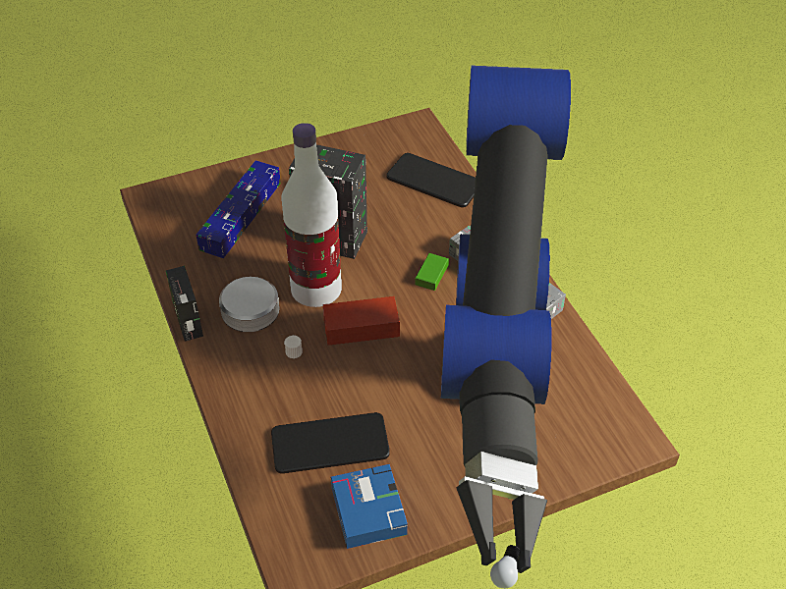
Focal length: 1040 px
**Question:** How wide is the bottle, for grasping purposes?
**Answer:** 0.07 m

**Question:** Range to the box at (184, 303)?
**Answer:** 1.44 m

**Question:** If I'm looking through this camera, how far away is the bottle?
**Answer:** 1.41 m

